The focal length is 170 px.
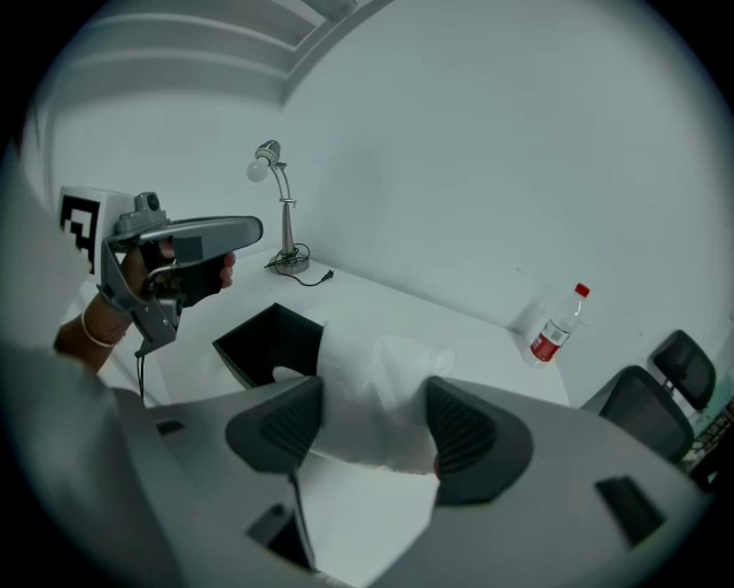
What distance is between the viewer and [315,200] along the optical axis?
0.616 metres

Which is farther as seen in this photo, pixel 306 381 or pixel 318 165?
pixel 318 165

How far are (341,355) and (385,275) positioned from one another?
0.504 m

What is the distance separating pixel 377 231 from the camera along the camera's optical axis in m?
0.540

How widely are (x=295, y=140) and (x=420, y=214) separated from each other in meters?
0.619

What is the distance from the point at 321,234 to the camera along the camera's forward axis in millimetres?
667

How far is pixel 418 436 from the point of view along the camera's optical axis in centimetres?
8.5

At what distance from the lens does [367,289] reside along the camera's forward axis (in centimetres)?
54.4

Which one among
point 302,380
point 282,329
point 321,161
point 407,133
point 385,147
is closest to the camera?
point 302,380

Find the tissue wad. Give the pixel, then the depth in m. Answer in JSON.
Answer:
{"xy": [367, 369], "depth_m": 0.096}

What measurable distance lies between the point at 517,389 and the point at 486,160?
526 mm

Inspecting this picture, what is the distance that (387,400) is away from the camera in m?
0.092

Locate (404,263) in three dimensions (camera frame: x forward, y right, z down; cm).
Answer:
(53.7, 10.5, -9.1)

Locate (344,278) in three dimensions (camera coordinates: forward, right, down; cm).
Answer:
(59.0, -9.1, -4.8)

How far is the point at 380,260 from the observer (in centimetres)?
57.7

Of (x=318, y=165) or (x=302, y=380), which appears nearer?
(x=302, y=380)

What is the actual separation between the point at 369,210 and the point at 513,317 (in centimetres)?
54.7

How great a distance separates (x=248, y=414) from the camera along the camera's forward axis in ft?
0.147
